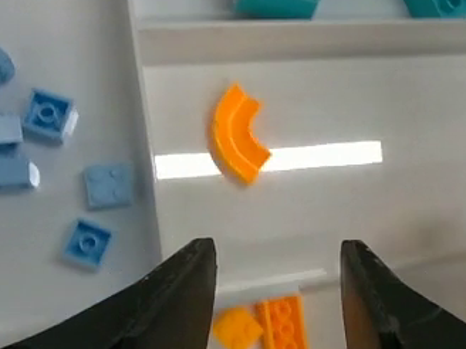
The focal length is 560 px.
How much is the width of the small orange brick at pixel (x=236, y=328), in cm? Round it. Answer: Best guess: 2 centimetres.
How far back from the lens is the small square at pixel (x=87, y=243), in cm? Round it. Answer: Around 21 centimetres.
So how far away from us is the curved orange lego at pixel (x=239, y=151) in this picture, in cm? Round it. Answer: 23 centimetres.
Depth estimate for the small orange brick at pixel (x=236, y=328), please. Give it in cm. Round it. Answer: About 22 centimetres.
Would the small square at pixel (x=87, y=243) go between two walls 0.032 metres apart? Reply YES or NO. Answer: YES
